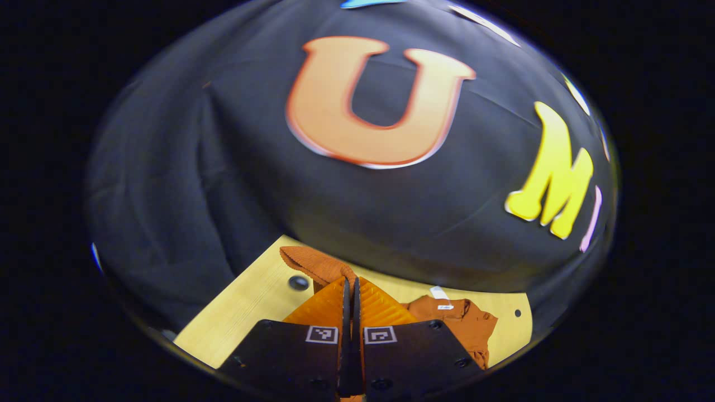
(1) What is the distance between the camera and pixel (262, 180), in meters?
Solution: 0.361 meters
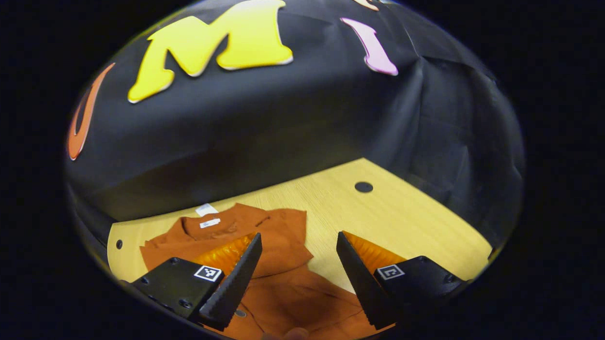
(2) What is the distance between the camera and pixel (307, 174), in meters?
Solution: 0.462 meters
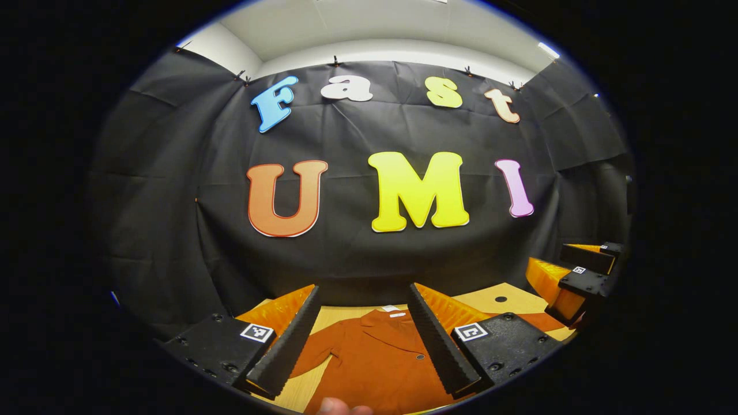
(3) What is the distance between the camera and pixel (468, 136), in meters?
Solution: 0.643 meters
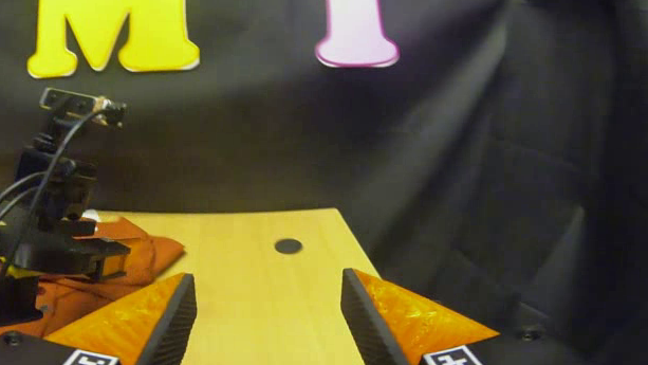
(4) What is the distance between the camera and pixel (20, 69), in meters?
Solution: 0.431 meters
